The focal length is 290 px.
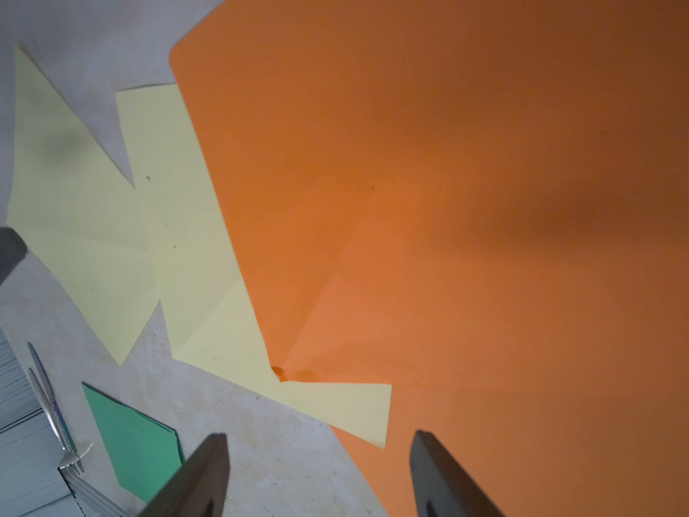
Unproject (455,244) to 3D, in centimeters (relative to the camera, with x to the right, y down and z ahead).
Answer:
(4.8, -0.5, 13.1)

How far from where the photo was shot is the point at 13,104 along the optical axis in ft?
0.767

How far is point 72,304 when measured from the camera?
309 millimetres

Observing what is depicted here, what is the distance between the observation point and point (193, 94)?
160 mm

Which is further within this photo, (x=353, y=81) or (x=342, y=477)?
(x=342, y=477)

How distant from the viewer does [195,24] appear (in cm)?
14.8

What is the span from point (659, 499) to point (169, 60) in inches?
12.11

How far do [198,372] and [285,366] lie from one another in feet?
0.342

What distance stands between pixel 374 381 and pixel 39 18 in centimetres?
31.8

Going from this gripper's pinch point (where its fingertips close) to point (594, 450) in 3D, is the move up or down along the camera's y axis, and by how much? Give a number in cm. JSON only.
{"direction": "down", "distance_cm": 2.5}

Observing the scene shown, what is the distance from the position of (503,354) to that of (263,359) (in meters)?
0.151

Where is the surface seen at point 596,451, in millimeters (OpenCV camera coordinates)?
(111, 80, 134)

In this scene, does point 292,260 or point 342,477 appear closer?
point 292,260

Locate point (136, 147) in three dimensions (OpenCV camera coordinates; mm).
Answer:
(-143, -71, 191)

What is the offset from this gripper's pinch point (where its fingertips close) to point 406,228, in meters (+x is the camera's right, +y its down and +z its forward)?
(0.035, -0.067, 0.045)

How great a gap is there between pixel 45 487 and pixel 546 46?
92.4cm

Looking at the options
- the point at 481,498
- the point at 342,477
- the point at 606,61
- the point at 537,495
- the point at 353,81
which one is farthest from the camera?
the point at 342,477

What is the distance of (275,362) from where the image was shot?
0.199m

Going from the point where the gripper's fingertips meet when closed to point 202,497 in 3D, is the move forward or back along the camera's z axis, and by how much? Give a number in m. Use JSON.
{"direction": "back", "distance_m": 0.025}

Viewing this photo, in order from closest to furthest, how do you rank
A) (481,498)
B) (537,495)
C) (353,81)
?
1. (481,498)
2. (353,81)
3. (537,495)

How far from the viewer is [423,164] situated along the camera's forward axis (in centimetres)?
12.7

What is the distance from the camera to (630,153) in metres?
0.102

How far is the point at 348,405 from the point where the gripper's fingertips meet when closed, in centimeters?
9.9

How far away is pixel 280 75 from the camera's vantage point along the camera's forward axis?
0.454ft

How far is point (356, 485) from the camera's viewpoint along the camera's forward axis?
0.677ft

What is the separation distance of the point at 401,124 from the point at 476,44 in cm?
3.3

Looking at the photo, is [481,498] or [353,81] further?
[353,81]
